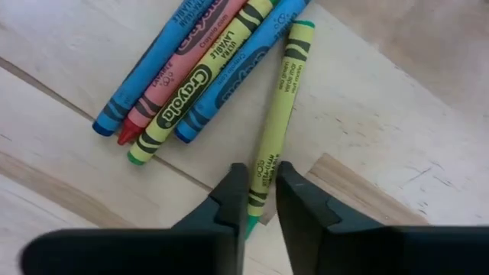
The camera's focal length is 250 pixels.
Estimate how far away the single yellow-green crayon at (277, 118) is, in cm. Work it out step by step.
Real size ~ 9.4 cm
Edge pixels: (246, 238), (304, 20)
Size in the image = sqrt((304 - 246)**2 + (238 - 20)**2) = 226 px
Depth = focal length * real size / size in the image = 250 * 9.4 / 226 = 10.4 cm
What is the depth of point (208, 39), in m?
0.089
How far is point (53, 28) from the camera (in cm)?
9.2
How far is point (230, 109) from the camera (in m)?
0.101
